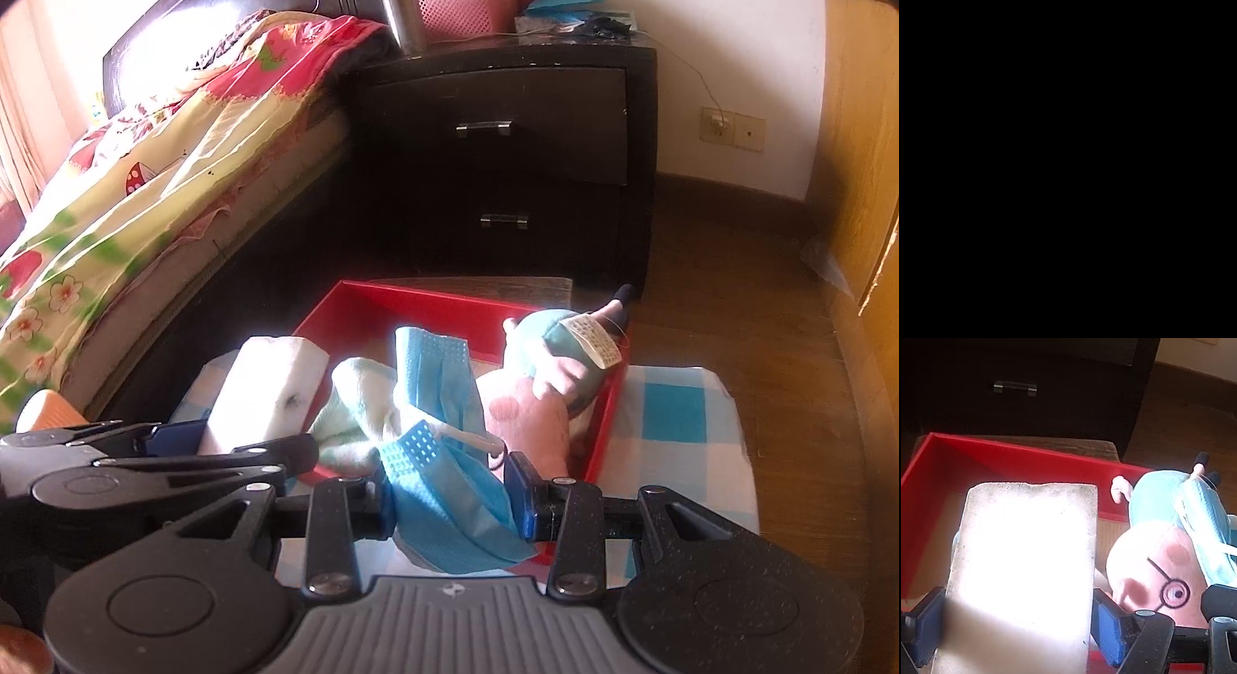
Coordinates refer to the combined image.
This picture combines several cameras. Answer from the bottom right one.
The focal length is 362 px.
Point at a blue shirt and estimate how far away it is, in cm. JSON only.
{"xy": [1154, 499], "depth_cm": 27.9}
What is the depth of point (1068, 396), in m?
0.726
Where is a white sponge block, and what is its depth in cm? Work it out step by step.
Pixel: (1021, 573)
Endpoints: (947, 586), (1092, 598)
Apparent span = sqrt((1092 - 947)**2 + (598 - 586)**2) = 145 px
True span ~ 5.5 cm
Depth = focal length * true span / apparent span = 362 * 5.5 / 145 = 13.7 cm
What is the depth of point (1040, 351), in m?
0.650
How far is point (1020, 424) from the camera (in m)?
0.801
